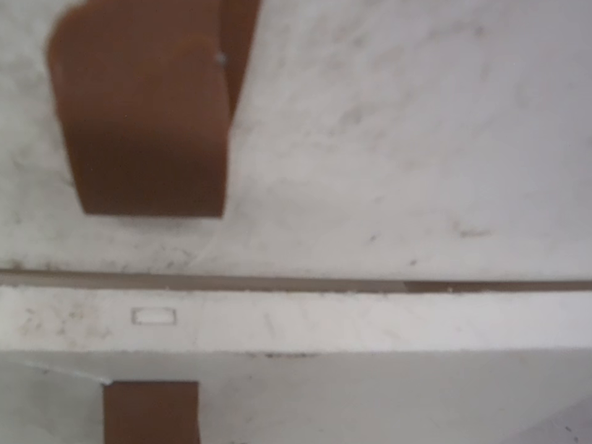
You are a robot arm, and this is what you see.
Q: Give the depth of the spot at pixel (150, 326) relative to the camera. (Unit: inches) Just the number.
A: 2.9
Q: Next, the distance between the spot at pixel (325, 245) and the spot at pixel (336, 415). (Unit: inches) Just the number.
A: 2.0
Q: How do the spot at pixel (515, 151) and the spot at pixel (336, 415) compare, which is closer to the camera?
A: spot at pixel (515, 151)
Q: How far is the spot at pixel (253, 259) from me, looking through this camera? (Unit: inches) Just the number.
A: 3.2
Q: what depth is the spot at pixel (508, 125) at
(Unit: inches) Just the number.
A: 2.9
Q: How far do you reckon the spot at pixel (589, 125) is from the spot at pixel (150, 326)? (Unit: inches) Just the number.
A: 2.9
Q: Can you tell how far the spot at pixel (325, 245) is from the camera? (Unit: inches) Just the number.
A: 3.3
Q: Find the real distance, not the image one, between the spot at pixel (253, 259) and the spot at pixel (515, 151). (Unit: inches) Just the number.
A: 1.7
